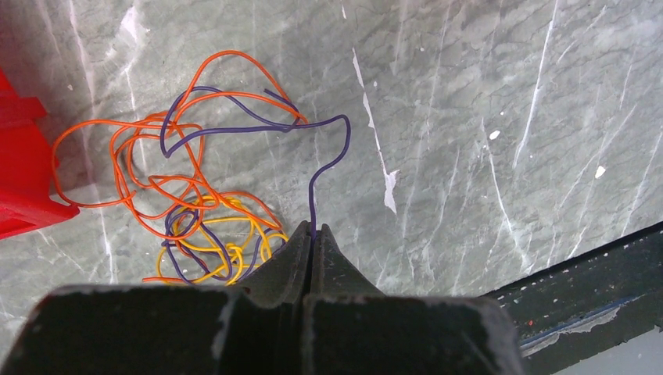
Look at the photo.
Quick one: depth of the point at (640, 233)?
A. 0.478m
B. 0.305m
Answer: B. 0.305m
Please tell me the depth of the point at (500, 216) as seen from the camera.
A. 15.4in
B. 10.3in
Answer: B. 10.3in
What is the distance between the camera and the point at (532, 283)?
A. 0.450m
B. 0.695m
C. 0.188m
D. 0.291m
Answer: D. 0.291m
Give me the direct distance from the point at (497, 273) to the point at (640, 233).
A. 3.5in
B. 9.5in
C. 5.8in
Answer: C. 5.8in
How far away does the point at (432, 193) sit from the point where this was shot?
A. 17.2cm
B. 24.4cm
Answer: B. 24.4cm
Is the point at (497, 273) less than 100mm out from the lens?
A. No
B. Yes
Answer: A. No
